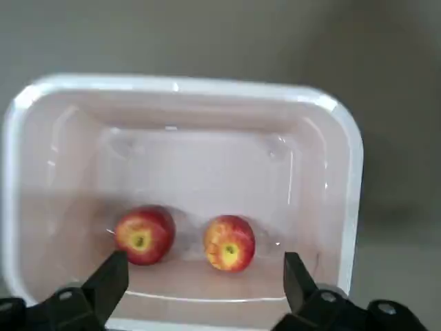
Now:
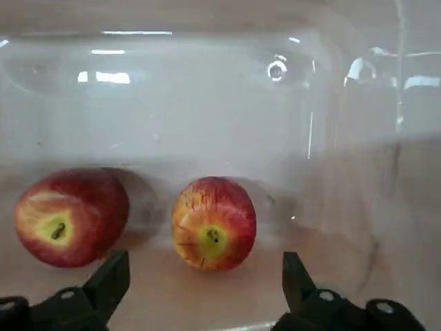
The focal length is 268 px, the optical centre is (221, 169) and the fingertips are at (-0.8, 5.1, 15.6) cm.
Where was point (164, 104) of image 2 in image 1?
[201, 169]
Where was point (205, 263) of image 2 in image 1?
[225, 266]
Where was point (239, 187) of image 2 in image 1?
[246, 222]
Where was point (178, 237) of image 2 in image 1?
[210, 249]
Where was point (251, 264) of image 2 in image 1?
[250, 270]
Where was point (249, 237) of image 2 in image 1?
[251, 252]
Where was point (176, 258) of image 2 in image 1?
[206, 263]
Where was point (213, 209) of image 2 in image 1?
[231, 234]
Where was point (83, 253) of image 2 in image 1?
[153, 256]
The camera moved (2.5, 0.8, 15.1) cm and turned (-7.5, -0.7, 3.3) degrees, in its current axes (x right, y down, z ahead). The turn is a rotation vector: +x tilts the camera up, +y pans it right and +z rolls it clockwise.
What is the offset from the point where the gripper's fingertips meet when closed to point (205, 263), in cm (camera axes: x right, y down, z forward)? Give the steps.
Match in image 1: (225, 266)
Lens distortion: small
Without the rotation = (225, 266) rotated by (7.5, 0.7, -3.3) degrees = (232, 227)
Parallax in y = 227 − 263 = -36 px
Pixels from centre = 227 − 169 = 58 px
Depth = (focal length × move down − pixels from centre × move ahead) ÷ parallax = (268 × 0.8 − 58 × 15.1) ÷ (-36) = (214.4 − 875.8) ÷ (-36) = -661.4 ÷ (-36) = 18.4 cm
Right of the camera = (x − centre x) × depth ÷ focal length = (205 − 221) × 18.4 ÷ 268 = -1.1 cm
Down from the camera = (y − centre y) × depth ÷ focal length = (263 − 169) × 18.4 ÷ 268 = 6.5 cm
From the fingertips = (right, down, depth) − fingertips = (-1.1, 6.5, 18.4) − (-0.8, 5.1, 15.6) = (-0.3, 1.4, 2.8) cm
Between the fingers? no
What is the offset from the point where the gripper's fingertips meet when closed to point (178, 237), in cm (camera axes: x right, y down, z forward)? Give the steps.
Match in image 1: (210, 249)
Lens distortion: small
Without the rotation = (210, 249) rotated by (7.5, 0.7, -3.3) degrees = (217, 212)
Parallax in x = 217 − 178 = 39 px
Pixels from centre = 217 − 221 = -4 px
Depth = (focal length × move right − pixels from centre × move ahead) ÷ parallax = (268 × 2.5 − (-4) × 15.1) ÷ 39 = (670 − (-60.4)) ÷ 39 = 730.4 ÷ 39 = 18.7 cm
Right of the camera = (x − centre x) × depth ÷ focal length = (178 − 221) × 18.7 ÷ 268 = -3.0 cm
Down from the camera = (y − centre y) × depth ÷ focal length = (237 − 169) × 18.7 ÷ 268 = 4.7 cm
From the fingertips = (right, down, depth) − fingertips = (-3.0, 4.7, 18.7) − (-0.8, 5.1, 15.6) = (-2.2, -0.4, 3.1) cm
Between the fingers? no
